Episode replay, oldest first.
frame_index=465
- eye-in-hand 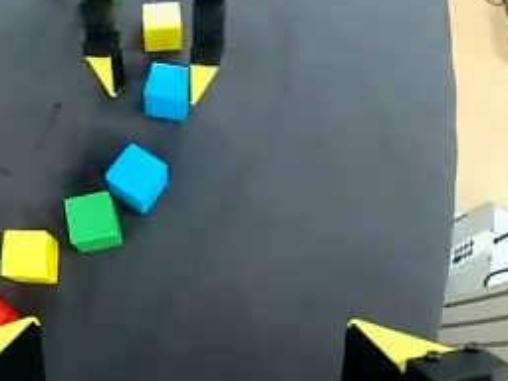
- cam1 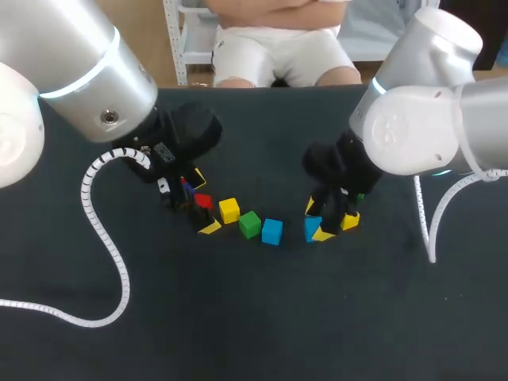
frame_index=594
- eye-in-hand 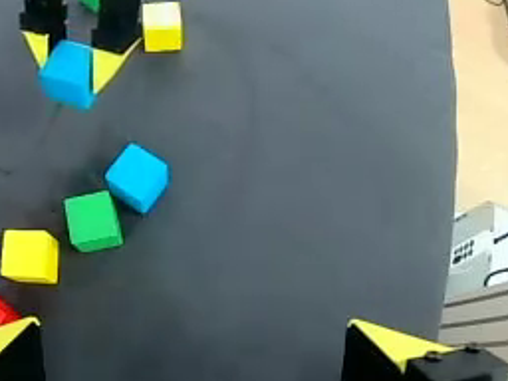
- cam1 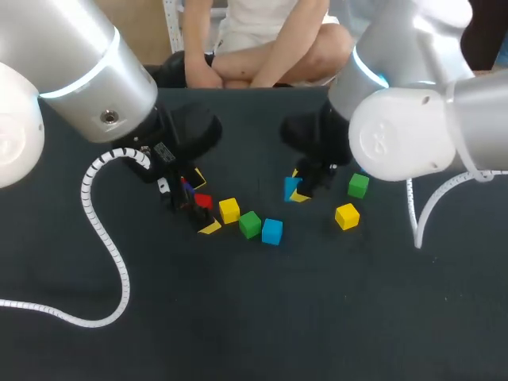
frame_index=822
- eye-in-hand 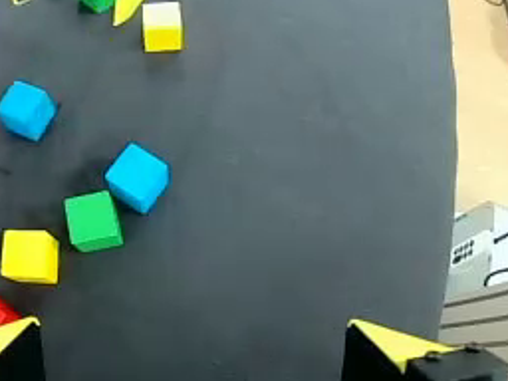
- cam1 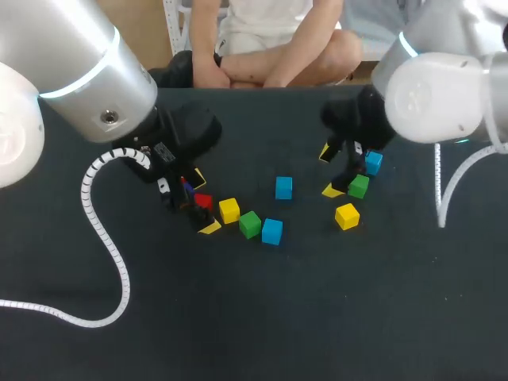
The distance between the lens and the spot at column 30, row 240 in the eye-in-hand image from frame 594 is 23.2 cm.
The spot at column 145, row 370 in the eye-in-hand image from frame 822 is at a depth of 24.5 cm.
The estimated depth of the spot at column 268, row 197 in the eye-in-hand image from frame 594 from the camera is 30.1 cm.
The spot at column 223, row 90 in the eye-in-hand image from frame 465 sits 32.6 cm from the camera.
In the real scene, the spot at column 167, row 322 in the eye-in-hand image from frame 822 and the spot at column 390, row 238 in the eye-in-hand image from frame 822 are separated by 17.3 cm, point to point.
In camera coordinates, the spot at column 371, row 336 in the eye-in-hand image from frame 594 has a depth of 10.4 cm.
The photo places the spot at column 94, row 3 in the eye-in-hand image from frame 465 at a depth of 25.2 cm.
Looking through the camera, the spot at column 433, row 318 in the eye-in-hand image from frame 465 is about 29.1 cm away.
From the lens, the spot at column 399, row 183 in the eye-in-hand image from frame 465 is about 32.4 cm away.
